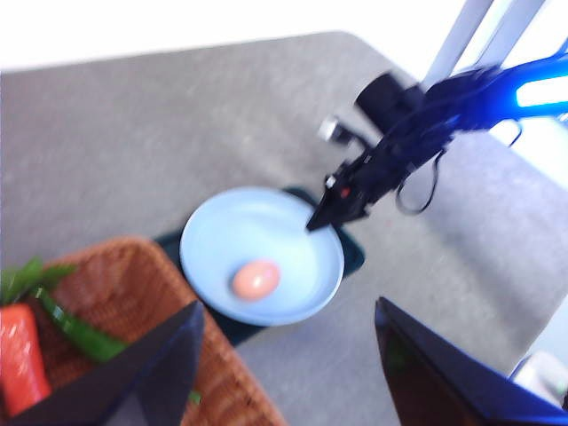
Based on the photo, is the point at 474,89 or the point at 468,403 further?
the point at 474,89

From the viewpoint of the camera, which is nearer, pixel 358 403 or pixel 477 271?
pixel 358 403

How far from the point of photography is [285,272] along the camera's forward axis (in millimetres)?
529

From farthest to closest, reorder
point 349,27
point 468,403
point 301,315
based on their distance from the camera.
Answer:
point 349,27, point 301,315, point 468,403

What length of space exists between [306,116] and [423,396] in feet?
2.433

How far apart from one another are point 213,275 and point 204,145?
0.831 feet

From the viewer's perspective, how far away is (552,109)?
35.4cm

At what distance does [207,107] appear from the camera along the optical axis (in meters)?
0.722

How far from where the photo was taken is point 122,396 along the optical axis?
0.075m

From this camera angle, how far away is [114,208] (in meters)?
0.523

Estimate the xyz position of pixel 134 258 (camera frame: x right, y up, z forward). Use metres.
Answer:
(-0.169, -0.049, 0.425)

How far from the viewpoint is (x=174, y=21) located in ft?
2.552

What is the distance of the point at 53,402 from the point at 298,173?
0.613 metres

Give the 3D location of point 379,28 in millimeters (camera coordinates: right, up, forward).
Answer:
(258, 564, 1245)

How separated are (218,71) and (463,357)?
811 millimetres

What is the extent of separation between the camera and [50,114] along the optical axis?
603mm

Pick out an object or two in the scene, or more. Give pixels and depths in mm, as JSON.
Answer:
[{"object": "basket", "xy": [133, 283], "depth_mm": 436}, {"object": "plate", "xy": [266, 222], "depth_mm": 576}, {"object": "egg", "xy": [256, 280], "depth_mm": 468}]

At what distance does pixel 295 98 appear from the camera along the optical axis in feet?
2.720
